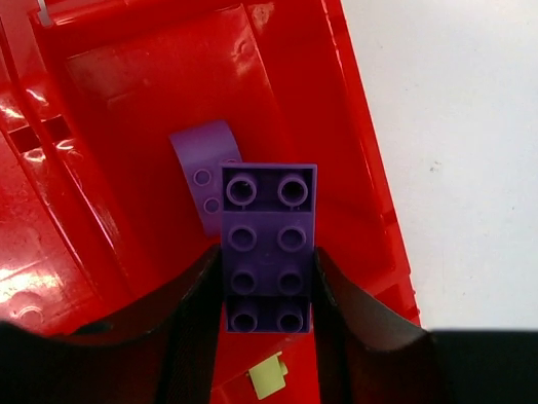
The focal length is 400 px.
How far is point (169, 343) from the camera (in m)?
0.082
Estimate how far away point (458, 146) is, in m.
0.304
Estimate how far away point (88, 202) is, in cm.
14.0
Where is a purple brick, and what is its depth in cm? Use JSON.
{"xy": [268, 219], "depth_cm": 12.6}
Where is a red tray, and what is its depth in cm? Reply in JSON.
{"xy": [90, 65], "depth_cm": 19.3}
